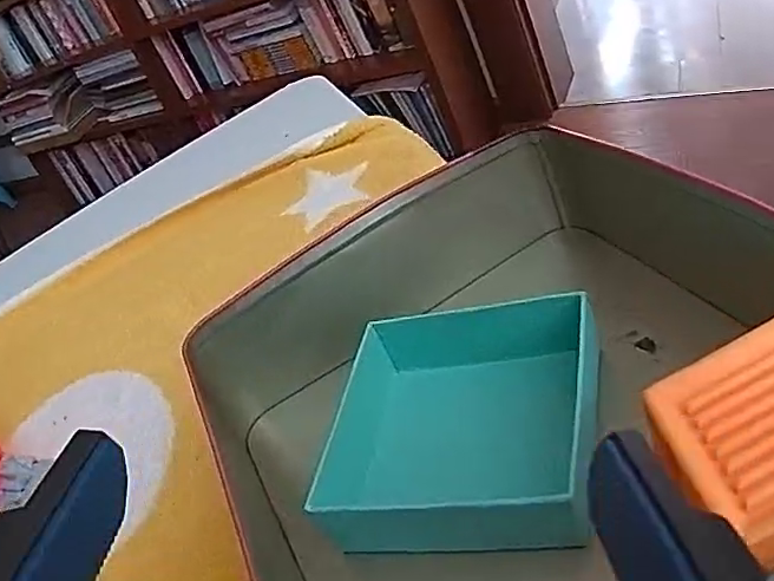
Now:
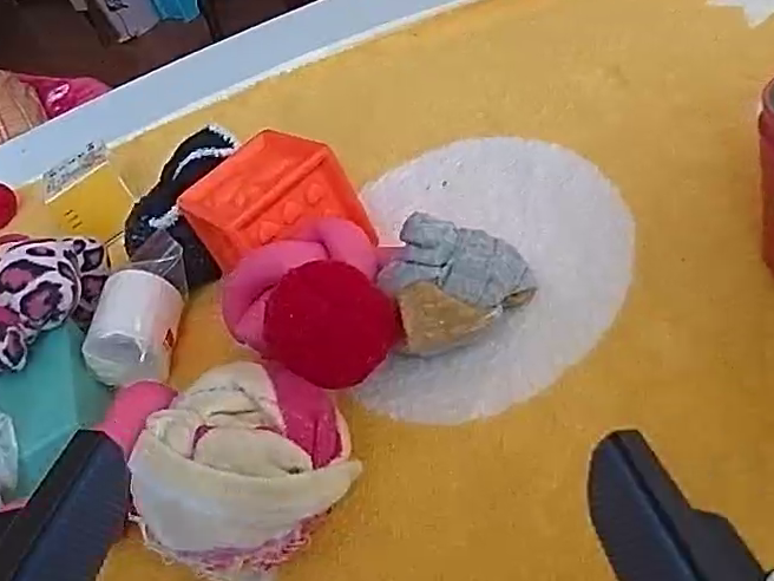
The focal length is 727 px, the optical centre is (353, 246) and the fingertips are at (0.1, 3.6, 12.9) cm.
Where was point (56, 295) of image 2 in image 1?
out of view
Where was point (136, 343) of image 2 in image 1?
out of view
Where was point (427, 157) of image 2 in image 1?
[57, 396]
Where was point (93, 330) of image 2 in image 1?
out of view
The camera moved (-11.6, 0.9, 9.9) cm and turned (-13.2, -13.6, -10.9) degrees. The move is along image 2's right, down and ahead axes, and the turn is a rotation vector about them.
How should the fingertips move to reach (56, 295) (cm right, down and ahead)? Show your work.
Same point in image 1: out of view, so can't triangulate
Estimated depth ≈ 27.8 cm
Right of the camera ≈ -12.1 cm
Down from the camera ≈ 2.0 cm
From the fingertips = (right, down, depth) - fingertips = (-12.1, 2.0, 27.8) - (0.1, 3.6, 12.9) = (-12.2, -1.6, 14.9) cm
Would closing now pinch that exact spot? no
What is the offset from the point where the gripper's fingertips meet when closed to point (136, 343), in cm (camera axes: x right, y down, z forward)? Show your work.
Same point in image 1: out of view, so can't triangulate
Estimated depth ≈ 27.8 cm
Right of the camera ≈ -8.6 cm
Down from the camera ≈ 3.8 cm
From the fingertips = (right, down, depth) - fingertips = (-8.6, 3.8, 27.8) - (0.1, 3.6, 12.9) = (-8.7, 0.2, 14.9) cm
Would closing now pinch that exact spot? no
